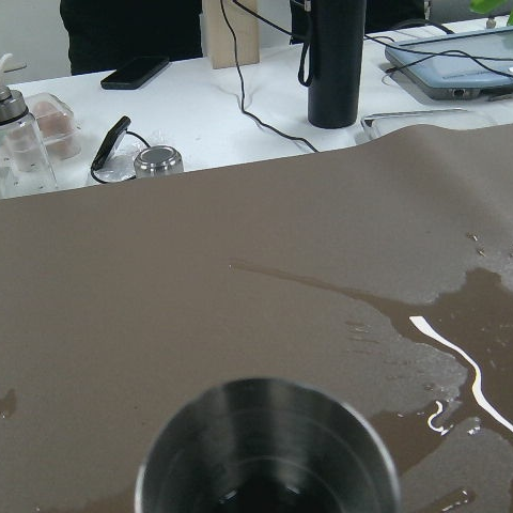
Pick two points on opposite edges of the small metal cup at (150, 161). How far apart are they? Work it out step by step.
Real span ~ 5.4 cm
Edge pixels: (133, 163), (180, 158)
Span in the image = sqrt((180 - 133)**2 + (163 - 158)**2) = 47 px
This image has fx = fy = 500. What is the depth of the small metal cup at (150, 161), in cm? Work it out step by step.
Depth = focal length * real span / span in the image = 500 * 5.4 / 47 = 57.4 cm
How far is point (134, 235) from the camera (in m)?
0.362
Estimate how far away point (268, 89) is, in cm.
85.2
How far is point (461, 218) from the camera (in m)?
0.339
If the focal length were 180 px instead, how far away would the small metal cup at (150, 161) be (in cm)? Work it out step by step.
Depth = focal length * real span / span in the image = 180 * 5.4 / 47 = 20.7 cm
